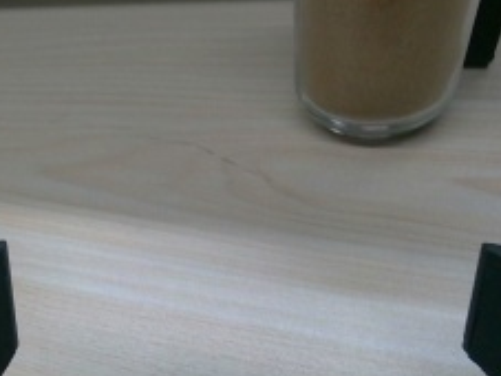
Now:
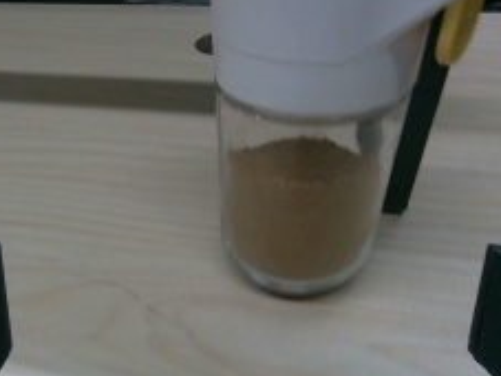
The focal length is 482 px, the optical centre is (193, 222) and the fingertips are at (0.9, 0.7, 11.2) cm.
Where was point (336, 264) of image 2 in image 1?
[418, 100]
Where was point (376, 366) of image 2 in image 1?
[460, 198]
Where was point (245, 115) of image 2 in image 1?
out of view
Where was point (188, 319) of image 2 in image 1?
[265, 167]
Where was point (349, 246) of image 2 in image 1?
[433, 77]
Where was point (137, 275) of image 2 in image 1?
[212, 135]
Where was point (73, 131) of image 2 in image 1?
[137, 25]
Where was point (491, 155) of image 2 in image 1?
out of view
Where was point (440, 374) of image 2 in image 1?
out of view
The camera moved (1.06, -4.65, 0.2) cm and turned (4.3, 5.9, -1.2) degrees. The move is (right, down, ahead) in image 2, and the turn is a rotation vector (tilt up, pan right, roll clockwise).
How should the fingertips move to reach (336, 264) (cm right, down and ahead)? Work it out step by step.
Same point in image 1: (418, 100)
Lens distortion: small
Corrected for the turn = (418, 100) rotated by (-4.3, -5.9, 1.2) degrees = (359, 146)
Shift in y = 146 - 264 = -118 px
Pixels from centre = 146 - 222 = -76 px
Depth = (focal length · move down - pixels from centre · move ahead) / shift = (482 · (-4.65) - (-76) · 0.2) / (-118) = (-2241.3 - (-15.2)) / (-118) = -2226.1 / (-118) = 18.9 cm
Right of the camera = (x - centre x) · depth / focal length = (336 - 193) · 18.9 / 482 = 5.6 cm
Down from the camera = (y - centre y) · depth / focal length = (264 - 222) · 18.9 / 482 = 1.6 cm
Offset = (right, down, depth) - fingertips = (5.6, 1.6, 18.9) - (0.9, 0.7, 11.2) = (4.7, 0.9, 7.7) cm
Would the fingertips close on that exact spot? no
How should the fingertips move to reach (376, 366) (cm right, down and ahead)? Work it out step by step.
Same point in image 1: (460, 198)
Lens distortion: small
Corrected for the turn = (460, 198) rotated by (-4.3, -5.9, 1.2) degrees = (398, 239)
Shift in y = 239 - 366 = -127 px
Pixels from centre = 239 - 222 = 17 px
Depth = (focal length · move down - pixels from centre · move ahead) / shift = (482 · (-4.65) - 17 · 0.2) / (-127) = (-2241.3 - 3.4) / (-127) = -2244.7 / (-127) = 17.7 cm
Right of the camera = (x - centre x) · depth / focal length = (376 - 193) · 17.7 / 482 = 6.7 cm
Down from the camera = (y - centre y) · depth / focal length = (366 - 222) · 17.7 / 482 = 5.3 cm
Offset = (right, down, depth) - fingertips = (6.7, 5.3, 17.7) - (0.9, 0.7, 11.2) = (5.8, 4.6, 6.5) cm
Would the fingertips close on that exact spot? no
